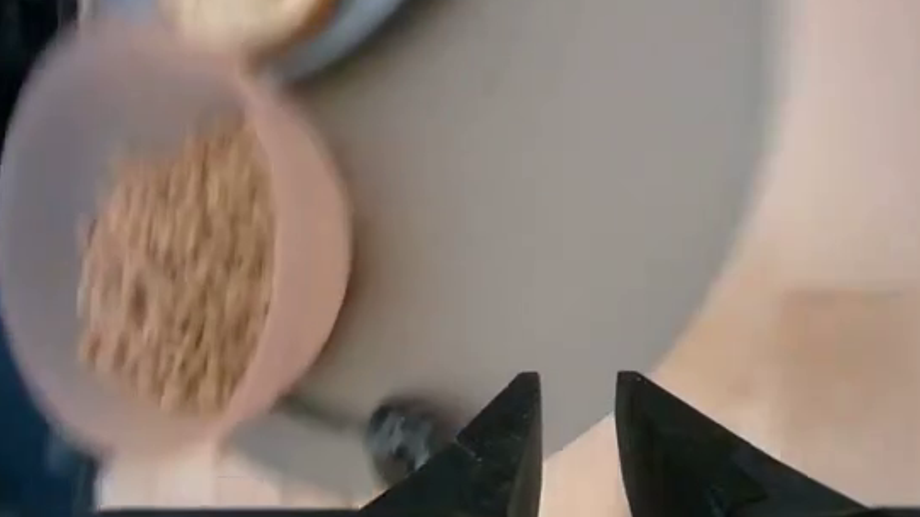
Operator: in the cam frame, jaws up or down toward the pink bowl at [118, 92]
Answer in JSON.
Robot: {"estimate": "up"}
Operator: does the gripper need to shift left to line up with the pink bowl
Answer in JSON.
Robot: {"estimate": true}
